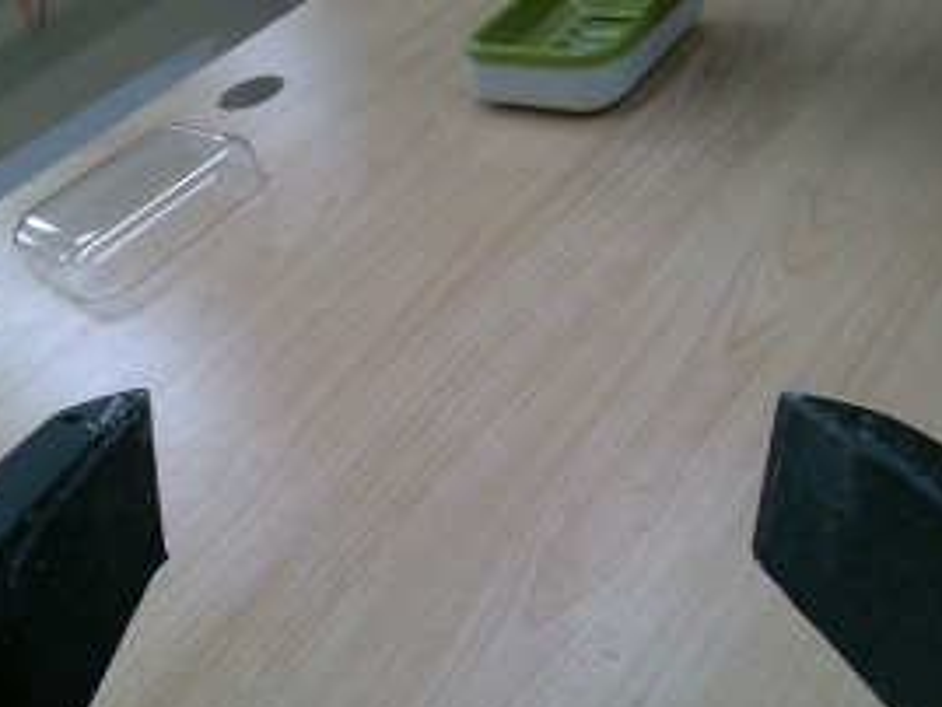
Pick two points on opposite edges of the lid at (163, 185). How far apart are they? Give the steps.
Real span ≈ 13.0 cm
Edges: (51, 281), (224, 134)
Span in the image = √((224 − 51)² + (281 − 134)²) = 227 px
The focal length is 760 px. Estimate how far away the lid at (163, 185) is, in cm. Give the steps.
Depth = focal length × real span / span in the image = 760 × 13.0 / 227 = 43.5 cm
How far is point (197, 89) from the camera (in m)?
0.55
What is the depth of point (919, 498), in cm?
7.3
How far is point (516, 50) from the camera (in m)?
0.39
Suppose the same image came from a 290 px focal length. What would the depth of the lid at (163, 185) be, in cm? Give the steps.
Depth = focal length × real span / span in the image = 290 × 13.0 / 227 = 16.6 cm
